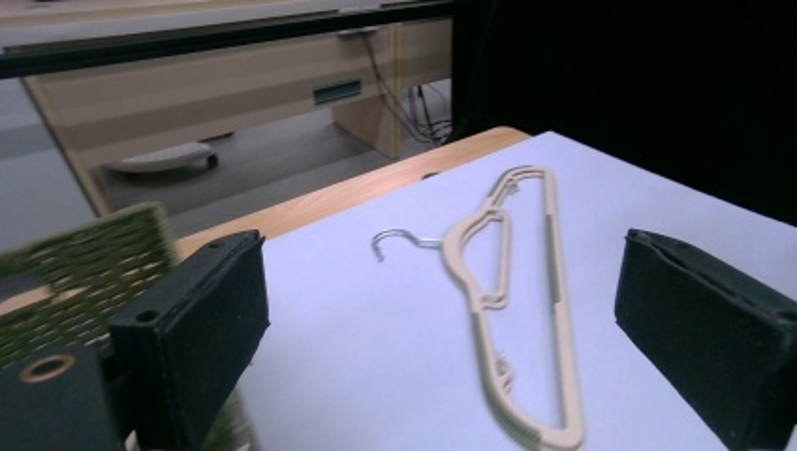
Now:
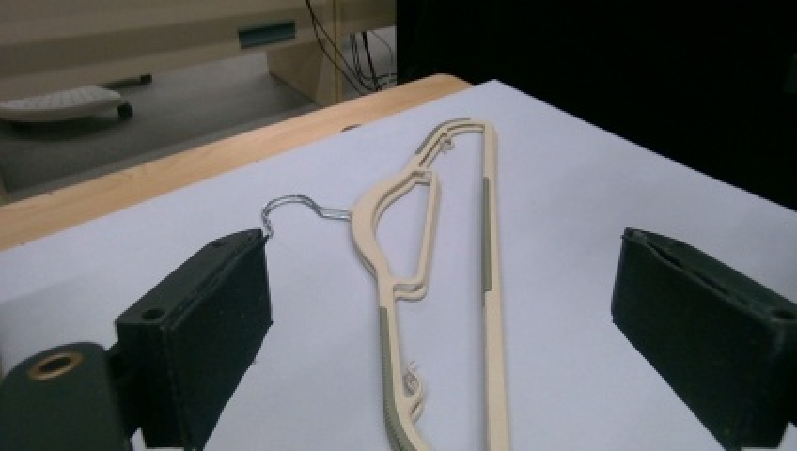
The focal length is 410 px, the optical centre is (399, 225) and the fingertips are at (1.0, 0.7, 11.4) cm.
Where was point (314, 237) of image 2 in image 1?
[414, 262]
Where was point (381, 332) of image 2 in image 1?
[475, 331]
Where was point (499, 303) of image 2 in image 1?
[566, 311]
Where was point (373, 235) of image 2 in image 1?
[460, 260]
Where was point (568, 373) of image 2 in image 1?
[627, 364]
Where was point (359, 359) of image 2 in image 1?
[460, 350]
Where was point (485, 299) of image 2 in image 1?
[555, 309]
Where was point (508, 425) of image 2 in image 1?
[580, 399]
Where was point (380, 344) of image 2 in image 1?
[475, 340]
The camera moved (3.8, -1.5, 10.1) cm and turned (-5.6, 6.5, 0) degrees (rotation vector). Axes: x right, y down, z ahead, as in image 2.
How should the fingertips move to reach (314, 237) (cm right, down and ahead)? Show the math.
In image 1: (414, 262)
Lens distortion: small
Without the rotation = (414, 262) rotated by (5.6, -6.5, 0) degrees = (367, 222)
Disparity in x = 367 − 314 = 53 px
Pixels from centre = 367 − 399 = -32 px
Depth = (focal length × move right − pixels from centre × move ahead) / disparity = (410 × 3.8 − (-32) × 10.1) / 53 = (1558 − (-323.2)) / 53 = 1881.2 / 53 = 35.5 cm
Right of the camera = (x − centre x) × depth / focal length = (314 − 399) × 35.5 / 410 = -7.4 cm
Down from the camera = (y − centre y) × depth / focal length = (237 − 225) × 35.5 / 410 = 1.0 cm
From the fingertips = (right, down, depth) − fingertips = (-7.4, 1.0, 35.5) − (1.0, 0.7, 11.4) = (-8.4, 0.3, 24.1) cm
Is that point where the fingertips would close? no
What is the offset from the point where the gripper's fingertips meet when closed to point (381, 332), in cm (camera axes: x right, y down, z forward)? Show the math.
In image 1: (475, 331)
Lens distortion: small
Without the rotation = (475, 331) rotated by (5.6, -6.5, 0) degrees = (427, 288)
Disparity in x = 427 − 381 = 46 px
Pixels from centre = 427 − 399 = 28 px
Depth = (focal length × move right − pixels from centre × move ahead) / disparity = (410 × 3.8 − 28 × 10.1) / 46 = (1558 − 282.8) / 46 = 1275.2 / 46 = 27.7 cm
Right of the camera = (x − centre x) × depth / focal length = (381 − 399) × 27.7 / 410 = -1.2 cm
Down from the camera = (y − centre y) × depth / focal length = (332 − 225) × 27.7 / 410 = 7.2 cm
From the fingertips = (right, down, depth) − fingertips = (-1.2, 7.2, 27.7) − (1.0, 0.7, 11.4) = (-2.2, 6.5, 16.3) cm
Is that point where the fingertips would close? no
